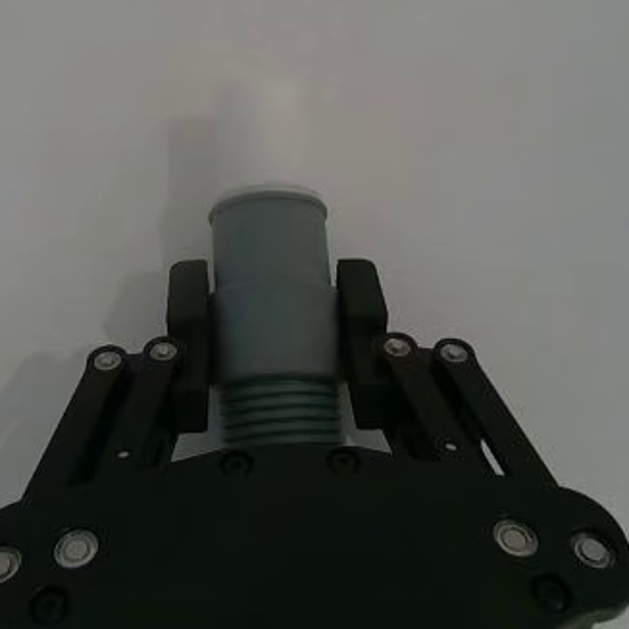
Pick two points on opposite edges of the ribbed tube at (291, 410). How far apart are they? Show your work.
Physical span ≈ 2.3 cm
Edge pixels: (222, 414), (337, 409)
Span in pixels = √((337 - 222)² + (414 - 409)²) = 115 px
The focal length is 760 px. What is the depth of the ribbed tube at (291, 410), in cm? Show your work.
Distance = focal length × physical span / span in pixels = 760 × 2.3 / 115 = 15.2 cm
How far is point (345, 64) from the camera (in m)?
0.213
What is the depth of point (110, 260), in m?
0.193
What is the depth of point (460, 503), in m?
0.103
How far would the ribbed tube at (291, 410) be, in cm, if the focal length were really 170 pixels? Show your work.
Distance = focal length × physical span / span in pixels = 170 × 2.3 / 115 = 3.4 cm
